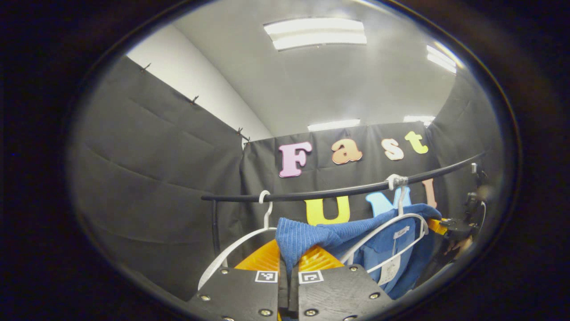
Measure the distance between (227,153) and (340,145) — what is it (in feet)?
3.192

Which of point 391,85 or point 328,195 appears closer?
point 328,195

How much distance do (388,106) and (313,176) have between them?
8.096 ft

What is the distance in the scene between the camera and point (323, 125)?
2907mm

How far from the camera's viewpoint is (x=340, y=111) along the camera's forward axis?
248.1 centimetres

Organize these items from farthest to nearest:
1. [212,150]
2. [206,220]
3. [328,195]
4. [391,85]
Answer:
1. [391,85]
2. [212,150]
3. [206,220]
4. [328,195]

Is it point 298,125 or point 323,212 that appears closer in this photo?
point 323,212

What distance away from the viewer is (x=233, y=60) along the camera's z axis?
149.9 cm

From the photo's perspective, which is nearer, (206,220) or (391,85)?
(206,220)

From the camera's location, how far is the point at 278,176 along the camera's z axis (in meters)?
1.116

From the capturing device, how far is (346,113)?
2.520 meters

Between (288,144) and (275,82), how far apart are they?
149.6cm

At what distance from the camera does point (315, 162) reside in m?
1.093

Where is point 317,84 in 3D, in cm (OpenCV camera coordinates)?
(53.5, -144.5, 195.3)

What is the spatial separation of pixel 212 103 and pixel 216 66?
0.915 metres

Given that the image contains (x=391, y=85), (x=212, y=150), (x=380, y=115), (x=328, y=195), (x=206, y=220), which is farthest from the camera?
(x=380, y=115)

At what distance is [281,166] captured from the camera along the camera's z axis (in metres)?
1.160

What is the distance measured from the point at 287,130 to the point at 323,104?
3.826ft

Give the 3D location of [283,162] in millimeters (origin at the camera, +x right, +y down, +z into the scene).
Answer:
(-12, 3, 1168)

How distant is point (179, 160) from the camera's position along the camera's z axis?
0.734m

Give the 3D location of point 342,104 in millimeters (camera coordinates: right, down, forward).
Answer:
(1078, -1229, 2298)

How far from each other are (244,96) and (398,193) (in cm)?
270.9

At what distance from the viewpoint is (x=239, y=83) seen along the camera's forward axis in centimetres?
196.5
